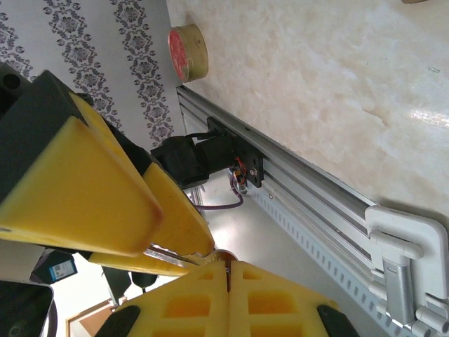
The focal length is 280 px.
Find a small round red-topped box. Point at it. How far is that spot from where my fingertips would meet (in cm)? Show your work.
Where the fingertips would meet: at (226, 275), depth ~ 9.3 cm
Small round red-topped box: at (188, 53), depth ~ 47.4 cm
Ahead = object depth - fingertip depth = 47.4 - 9.3 = 38.1 cm
Right of the fingertips ~ -6.3 cm
Down from the fingertips ~ -23.8 cm
Straight-line distance = sqrt(ahead**2 + right**2 + down**2) = sqrt(38.1**2 + (-6.3)**2 + (-23.8)**2) = 45.4 cm
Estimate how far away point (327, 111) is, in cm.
27.5
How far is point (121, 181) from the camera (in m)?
0.078
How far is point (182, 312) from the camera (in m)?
0.072
